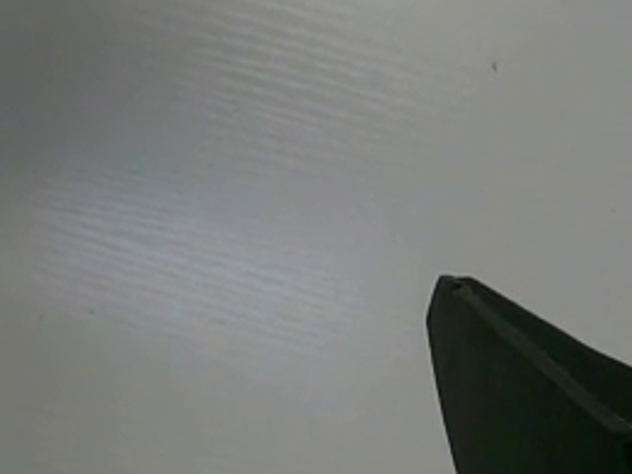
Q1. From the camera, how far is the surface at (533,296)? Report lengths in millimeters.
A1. 349 mm

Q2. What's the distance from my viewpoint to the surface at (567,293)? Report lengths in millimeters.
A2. 352 mm

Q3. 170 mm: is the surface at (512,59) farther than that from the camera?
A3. Yes

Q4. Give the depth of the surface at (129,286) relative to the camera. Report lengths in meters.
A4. 0.314 m

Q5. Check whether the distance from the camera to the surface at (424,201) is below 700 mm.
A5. Yes

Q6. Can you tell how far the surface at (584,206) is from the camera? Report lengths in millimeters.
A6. 338 mm

